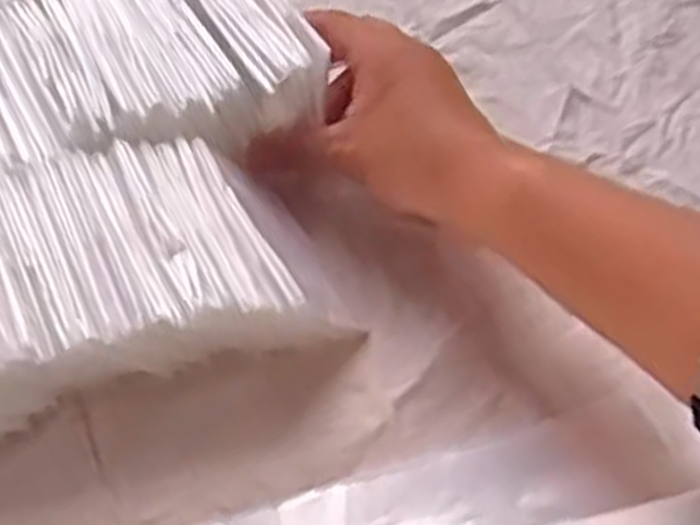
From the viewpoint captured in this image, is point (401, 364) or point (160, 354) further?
point (401, 364)

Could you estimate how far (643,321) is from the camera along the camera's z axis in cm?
37.8

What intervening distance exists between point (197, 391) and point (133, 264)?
61mm

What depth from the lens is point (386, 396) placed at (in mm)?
418

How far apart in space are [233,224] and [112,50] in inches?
3.89

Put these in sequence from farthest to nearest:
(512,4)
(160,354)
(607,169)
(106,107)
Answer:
(512,4) → (607,169) → (106,107) → (160,354)

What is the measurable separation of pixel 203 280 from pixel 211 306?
1.2cm

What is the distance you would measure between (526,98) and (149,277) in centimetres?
23.6

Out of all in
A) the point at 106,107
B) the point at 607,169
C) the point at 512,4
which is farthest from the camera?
the point at 512,4

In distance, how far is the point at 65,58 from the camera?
1.413 feet

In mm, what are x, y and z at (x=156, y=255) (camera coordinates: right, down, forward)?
(-73, -3, 391)

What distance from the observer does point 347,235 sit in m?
0.467

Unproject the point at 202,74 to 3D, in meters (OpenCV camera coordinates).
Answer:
(-0.063, -0.080, 0.436)

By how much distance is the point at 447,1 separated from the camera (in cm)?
56.9

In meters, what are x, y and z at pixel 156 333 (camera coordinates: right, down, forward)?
(-0.070, 0.025, 0.376)

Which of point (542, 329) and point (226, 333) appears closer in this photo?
point (226, 333)

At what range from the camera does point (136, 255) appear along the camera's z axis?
39.0 cm

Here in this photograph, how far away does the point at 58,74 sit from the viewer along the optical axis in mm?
426

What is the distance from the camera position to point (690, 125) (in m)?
0.533

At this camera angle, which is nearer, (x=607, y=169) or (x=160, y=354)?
(x=160, y=354)

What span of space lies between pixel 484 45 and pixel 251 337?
0.782 feet

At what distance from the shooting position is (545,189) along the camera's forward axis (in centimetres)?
39.4

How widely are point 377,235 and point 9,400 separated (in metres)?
0.180
